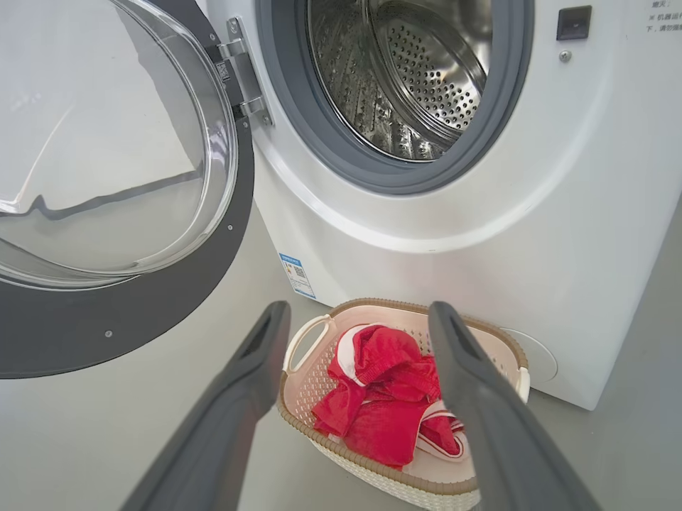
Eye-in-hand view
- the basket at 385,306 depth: 50.3 centimetres.
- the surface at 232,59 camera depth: 44.3 centimetres.
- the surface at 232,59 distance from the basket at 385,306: 39.1 centimetres.
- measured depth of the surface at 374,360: 40.3 centimetres.
